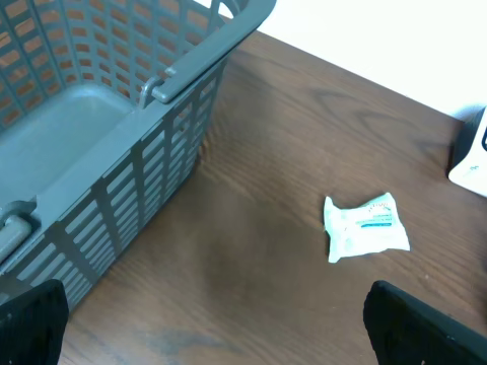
the grey basket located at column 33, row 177 distance from fingertips: 41 centimeters
distance, fingertips to the packet: 39 centimeters
